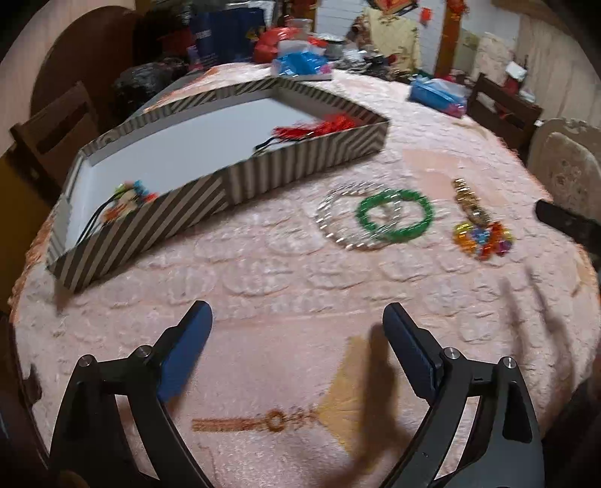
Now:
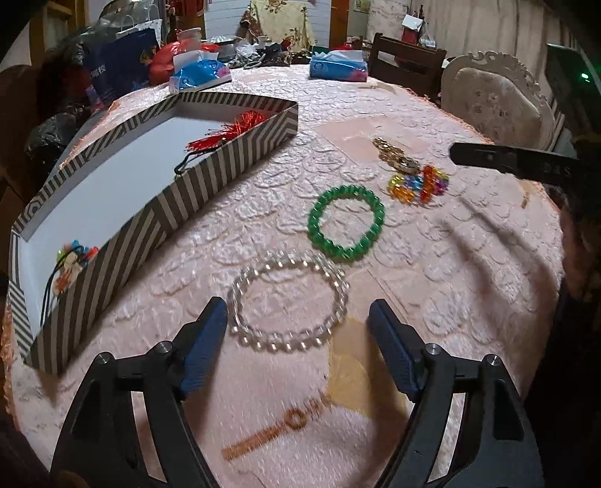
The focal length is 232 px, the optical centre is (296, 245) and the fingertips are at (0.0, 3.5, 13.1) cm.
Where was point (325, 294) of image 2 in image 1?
[357, 314]
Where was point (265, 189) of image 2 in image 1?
[335, 194]
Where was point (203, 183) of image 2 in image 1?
[278, 168]
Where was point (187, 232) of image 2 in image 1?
[248, 210]
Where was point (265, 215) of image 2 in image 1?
[328, 219]
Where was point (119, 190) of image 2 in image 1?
[194, 151]
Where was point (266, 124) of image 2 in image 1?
[354, 131]
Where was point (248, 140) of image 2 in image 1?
[333, 141]
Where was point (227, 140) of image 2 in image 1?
[313, 135]
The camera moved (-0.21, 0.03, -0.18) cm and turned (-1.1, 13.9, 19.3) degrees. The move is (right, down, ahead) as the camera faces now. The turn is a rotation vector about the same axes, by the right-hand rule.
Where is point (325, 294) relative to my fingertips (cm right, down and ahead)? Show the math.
In image 1: (357, 314)
Lens distortion: small
Without the rotation = (357, 314) rotated by (1.1, -13.9, -19.3) degrees = (318, 293)
Shift in x = 318 − 325 = -7 px, too small to triangulate
Depth ≈ 12.7 cm
Right of the camera = (x − centre x) × depth ÷ focal length = (325 − 296) × 12.7 ÷ 232 = 1.6 cm
Down from the camera = (y − centre y) × depth ÷ focal length = (294 − 245) × 12.7 ÷ 232 = 2.7 cm
From the fingertips = (right, down, depth) − fingertips = (1.6, 2.7, 12.7) − (0.0, 3.5, 13.1) = (1.6, -0.8, -0.4) cm
Is that point where the fingertips would close? yes
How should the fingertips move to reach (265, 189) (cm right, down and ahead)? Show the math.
In image 1: (335, 194)
Lens distortion: small
Without the rotation = (335, 194) rotated by (1.1, -13.9, -19.3) degrees = (260, 189)
Shift in x = 260 − 265 = -5 px, too small to triangulate
Depth ≈ 17.9 cm
Right of the camera ≈ -2.5 cm
Down from the camera ≈ -4.5 cm
From the fingertips = (right, down, depth) − fingertips = (-2.5, -4.5, 17.9) − (0.0, 3.5, 13.1) = (-2.5, -8.0, 4.8) cm
Is that point where the fingertips would close? no
